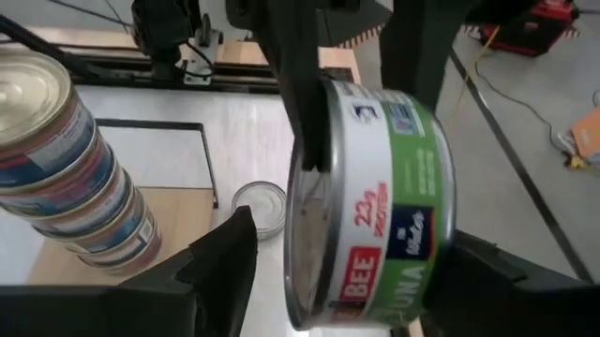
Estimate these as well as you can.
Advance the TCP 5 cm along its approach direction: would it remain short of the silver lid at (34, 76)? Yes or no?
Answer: Yes
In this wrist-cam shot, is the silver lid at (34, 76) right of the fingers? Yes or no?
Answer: No
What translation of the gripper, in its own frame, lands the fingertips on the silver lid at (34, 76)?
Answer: 18.4 cm to the left, 4.4 cm up, 10.6 cm forward
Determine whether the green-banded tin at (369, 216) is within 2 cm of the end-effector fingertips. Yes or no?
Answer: No
